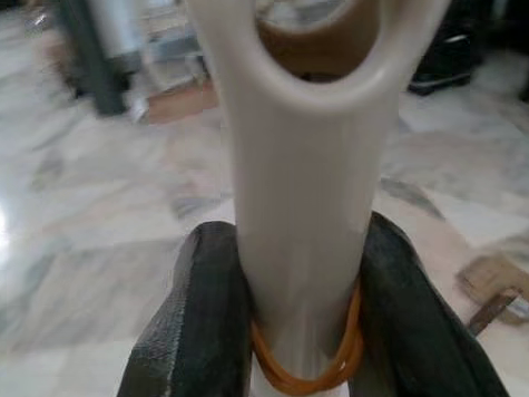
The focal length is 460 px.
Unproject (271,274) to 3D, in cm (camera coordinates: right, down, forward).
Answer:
(0.1, 1.2, 7.1)

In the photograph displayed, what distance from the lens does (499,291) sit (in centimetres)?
96.0

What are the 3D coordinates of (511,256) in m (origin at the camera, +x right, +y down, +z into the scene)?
(0.568, 0.132, 1.048)

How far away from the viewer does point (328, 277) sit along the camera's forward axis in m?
0.07

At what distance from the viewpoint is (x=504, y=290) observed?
0.96m

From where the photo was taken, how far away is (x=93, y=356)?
0.93 meters

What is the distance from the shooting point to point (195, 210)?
1282mm

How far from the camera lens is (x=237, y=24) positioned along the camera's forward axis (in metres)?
0.08

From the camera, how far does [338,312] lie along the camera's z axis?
0.251ft

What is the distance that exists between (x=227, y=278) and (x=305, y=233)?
16mm

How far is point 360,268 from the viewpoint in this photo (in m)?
0.08

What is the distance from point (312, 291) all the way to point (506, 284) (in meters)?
1.05

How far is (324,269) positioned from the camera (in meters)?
0.07

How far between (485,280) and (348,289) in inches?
40.96

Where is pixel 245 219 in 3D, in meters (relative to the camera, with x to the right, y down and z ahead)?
(-0.003, 0.003, 0.069)
